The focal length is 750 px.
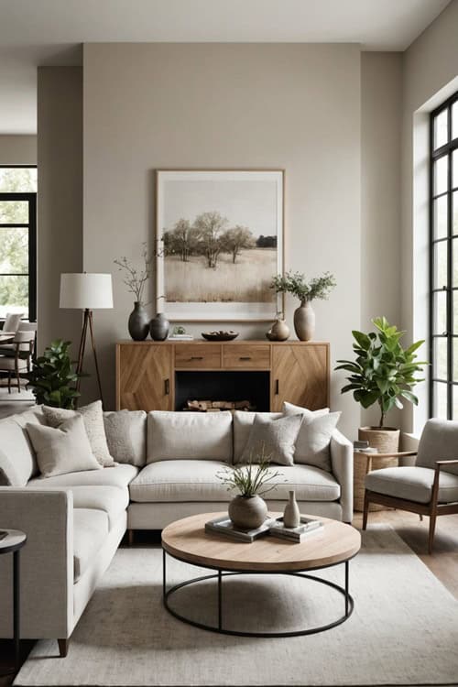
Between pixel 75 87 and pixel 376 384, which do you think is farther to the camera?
pixel 75 87

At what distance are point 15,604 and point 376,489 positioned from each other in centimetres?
280

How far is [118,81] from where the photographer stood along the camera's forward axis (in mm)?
6641

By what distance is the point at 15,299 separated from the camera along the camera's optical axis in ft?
39.9

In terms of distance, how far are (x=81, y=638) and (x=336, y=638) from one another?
1.16 meters

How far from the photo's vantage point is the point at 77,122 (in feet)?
23.4

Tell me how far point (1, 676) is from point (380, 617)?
1.77 meters

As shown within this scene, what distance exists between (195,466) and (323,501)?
35.4 inches

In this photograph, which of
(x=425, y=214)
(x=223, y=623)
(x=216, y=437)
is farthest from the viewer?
(x=425, y=214)

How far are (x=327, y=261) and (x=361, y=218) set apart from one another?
0.57 m

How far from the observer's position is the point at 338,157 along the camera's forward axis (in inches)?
263

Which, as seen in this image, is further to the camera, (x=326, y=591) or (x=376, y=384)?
(x=376, y=384)

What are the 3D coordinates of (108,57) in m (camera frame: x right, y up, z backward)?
(-1.07, 2.54, -6.64)

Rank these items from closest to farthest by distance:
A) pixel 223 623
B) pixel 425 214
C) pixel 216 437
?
pixel 223 623, pixel 216 437, pixel 425 214

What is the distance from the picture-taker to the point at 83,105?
6621 millimetres

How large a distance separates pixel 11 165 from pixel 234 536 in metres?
8.68

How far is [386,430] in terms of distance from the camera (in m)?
6.12

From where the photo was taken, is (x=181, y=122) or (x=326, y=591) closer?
(x=326, y=591)

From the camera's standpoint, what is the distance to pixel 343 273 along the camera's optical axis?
670 cm

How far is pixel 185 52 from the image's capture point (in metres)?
6.64

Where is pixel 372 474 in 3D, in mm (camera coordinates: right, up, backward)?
(990, -902, -5164)

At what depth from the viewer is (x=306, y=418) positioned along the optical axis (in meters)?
5.38

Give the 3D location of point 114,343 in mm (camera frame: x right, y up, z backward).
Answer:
(-1032, 4, -6711)
